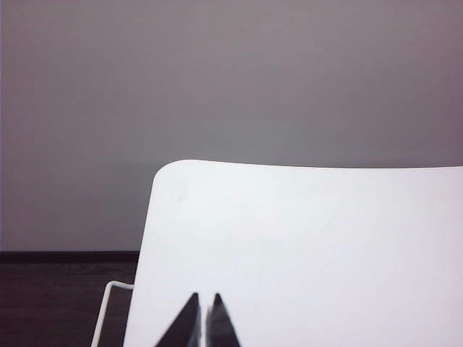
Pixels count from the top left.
For alignment with the thin white frame bar at (x=103, y=311), how should the TCP move sideways and vertically in the tool frame?
A. left 12.7 cm and up 20.0 cm
B. right 12.7 cm and up 20.0 cm
C. right 12.7 cm and down 20.0 cm
D. left 12.7 cm and down 20.0 cm

D

How far does the thin white frame bar at (x=103, y=311) lie from the point of view of this shot?
A. 33.0 cm
B. 21.3 cm

A

